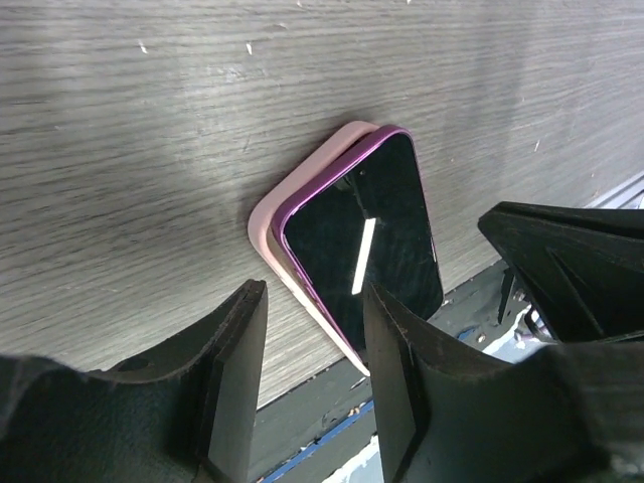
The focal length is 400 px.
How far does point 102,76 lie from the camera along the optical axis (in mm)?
109

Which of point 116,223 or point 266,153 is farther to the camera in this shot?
point 266,153

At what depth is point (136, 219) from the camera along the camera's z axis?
0.426 feet

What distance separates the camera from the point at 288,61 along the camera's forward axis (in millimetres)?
142

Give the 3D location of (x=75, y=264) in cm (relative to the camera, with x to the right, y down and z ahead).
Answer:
(-7.8, 0.6, 12.3)

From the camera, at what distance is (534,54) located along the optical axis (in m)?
0.25

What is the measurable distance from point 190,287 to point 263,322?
0.04m

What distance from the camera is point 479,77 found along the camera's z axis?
0.22 meters

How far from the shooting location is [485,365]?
0.07 m

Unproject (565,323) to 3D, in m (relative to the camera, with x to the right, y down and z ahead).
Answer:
(0.124, 0.041, 0.201)

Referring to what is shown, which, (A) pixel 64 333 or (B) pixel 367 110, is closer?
(A) pixel 64 333

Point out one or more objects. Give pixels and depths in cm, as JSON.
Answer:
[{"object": "pink phone case", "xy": [264, 216], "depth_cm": 15.1}]

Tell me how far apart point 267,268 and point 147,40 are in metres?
0.10

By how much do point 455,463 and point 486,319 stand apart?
33.6 cm

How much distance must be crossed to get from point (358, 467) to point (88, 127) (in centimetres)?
30.5

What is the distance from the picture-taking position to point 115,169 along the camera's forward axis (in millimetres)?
120

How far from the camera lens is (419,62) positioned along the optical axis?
0.605 feet
